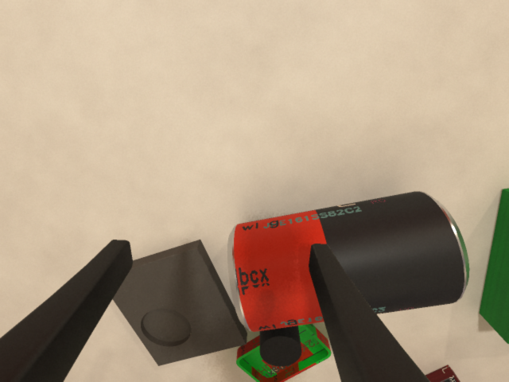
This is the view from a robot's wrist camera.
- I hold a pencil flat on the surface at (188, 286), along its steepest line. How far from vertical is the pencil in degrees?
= 90
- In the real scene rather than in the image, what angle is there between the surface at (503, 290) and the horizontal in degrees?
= 90
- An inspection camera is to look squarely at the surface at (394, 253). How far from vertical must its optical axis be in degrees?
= 33
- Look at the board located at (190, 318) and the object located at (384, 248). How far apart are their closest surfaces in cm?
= 2.4
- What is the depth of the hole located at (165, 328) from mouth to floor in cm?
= 0.5
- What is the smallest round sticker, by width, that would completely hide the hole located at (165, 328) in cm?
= 4.1
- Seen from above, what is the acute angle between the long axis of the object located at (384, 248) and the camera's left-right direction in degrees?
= 12
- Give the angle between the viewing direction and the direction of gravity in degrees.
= 22
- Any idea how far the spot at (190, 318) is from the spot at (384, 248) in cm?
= 16.0
